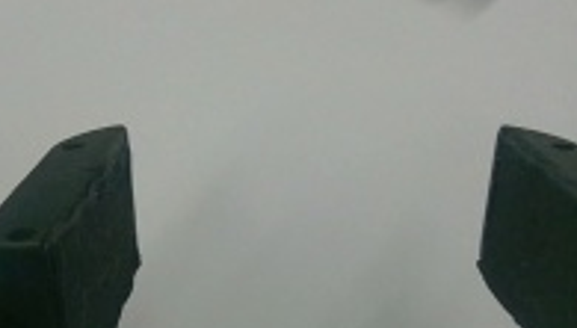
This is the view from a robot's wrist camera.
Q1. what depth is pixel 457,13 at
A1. Around 22.0 cm.

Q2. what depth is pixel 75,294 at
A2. Around 7.8 cm.

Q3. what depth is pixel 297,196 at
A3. Around 17.1 cm.

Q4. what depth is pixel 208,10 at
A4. Around 22.5 cm.

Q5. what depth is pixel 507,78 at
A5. Around 19.9 cm.

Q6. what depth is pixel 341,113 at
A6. Around 19.1 cm.

